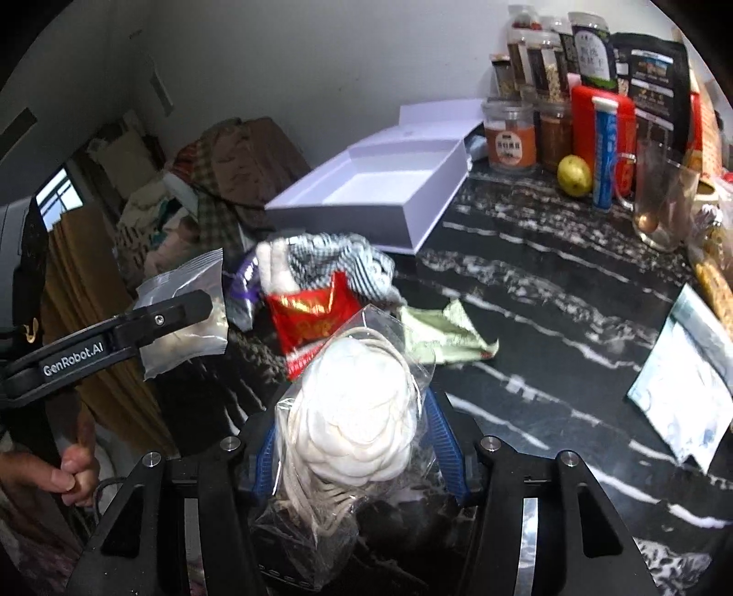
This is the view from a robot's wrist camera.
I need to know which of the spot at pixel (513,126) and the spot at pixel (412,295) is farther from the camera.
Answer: spot at pixel (513,126)
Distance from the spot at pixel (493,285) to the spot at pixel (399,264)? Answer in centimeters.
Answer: 9.7
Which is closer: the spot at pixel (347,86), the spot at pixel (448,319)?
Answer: spot at pixel (448,319)
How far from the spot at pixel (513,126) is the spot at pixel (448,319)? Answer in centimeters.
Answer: 33.1
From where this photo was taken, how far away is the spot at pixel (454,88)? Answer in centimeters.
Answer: 46.7
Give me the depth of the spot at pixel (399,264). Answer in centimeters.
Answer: 27.9
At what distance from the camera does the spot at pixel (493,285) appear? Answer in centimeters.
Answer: 22.3
